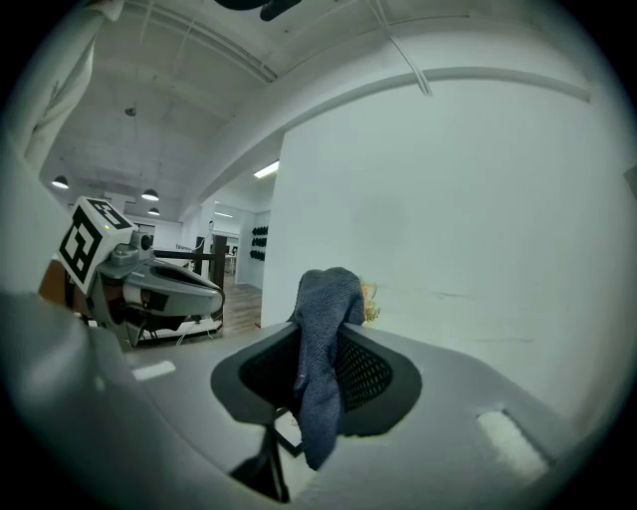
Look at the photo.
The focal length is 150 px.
How far is the spot at pixel (248,145) located from the spot at pixel (228,137)?
a) 3.8 feet
b) 6.1 feet

a

At what distance from the camera does the spot at pixel (210,209) appear?
a) 12.0 feet
b) 8.2 feet

a

Of the spot at pixel (245,294) and the spot at pixel (352,177), which lies nearer to the camera?
a) the spot at pixel (245,294)
b) the spot at pixel (352,177)

b

